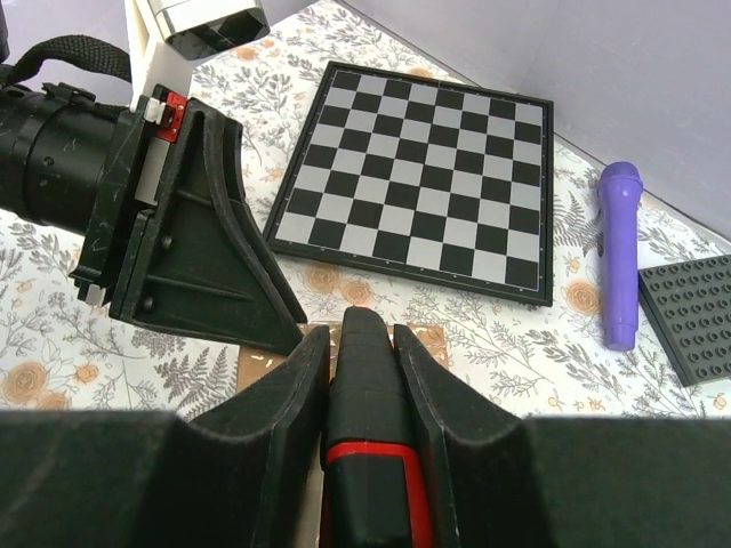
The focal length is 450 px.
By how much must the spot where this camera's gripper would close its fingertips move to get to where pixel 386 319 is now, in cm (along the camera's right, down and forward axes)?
(2.3, 2.3, 32.0)

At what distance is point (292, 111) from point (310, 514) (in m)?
0.589

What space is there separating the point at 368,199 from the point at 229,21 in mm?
337

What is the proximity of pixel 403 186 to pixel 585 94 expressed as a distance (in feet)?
0.898

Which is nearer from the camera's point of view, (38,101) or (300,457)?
(300,457)

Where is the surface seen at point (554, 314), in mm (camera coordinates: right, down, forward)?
(203, 38, 481)

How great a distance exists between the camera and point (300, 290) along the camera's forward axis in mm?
481

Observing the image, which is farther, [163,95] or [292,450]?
[163,95]

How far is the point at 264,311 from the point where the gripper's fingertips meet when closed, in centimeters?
8.1

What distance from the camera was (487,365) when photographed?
1.481 feet

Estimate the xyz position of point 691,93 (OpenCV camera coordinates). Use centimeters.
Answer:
(35.8, -20.4, 48.8)

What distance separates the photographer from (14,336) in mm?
443

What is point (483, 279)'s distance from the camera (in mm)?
474

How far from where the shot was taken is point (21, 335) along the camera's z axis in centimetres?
44.4

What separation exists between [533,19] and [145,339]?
58.9 centimetres

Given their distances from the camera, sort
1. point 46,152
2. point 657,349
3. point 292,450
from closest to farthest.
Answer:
point 292,450 < point 46,152 < point 657,349

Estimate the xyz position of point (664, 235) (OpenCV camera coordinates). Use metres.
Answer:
(0.362, -0.052, 0.539)

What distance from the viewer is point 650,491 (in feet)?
0.099

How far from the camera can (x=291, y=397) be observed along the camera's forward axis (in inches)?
3.42

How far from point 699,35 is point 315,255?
451mm

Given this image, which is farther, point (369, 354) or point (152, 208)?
point (152, 208)

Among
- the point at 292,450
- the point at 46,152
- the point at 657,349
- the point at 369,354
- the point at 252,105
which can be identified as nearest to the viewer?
the point at 292,450

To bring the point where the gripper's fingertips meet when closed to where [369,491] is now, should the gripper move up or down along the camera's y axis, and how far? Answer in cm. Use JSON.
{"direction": "down", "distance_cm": 1.7}

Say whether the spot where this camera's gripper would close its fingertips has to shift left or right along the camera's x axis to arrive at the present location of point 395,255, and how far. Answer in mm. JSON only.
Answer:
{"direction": "right", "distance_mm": 33}

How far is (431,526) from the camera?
0.071 meters

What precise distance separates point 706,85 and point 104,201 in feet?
1.906

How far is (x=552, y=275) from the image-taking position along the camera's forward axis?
47.8 centimetres
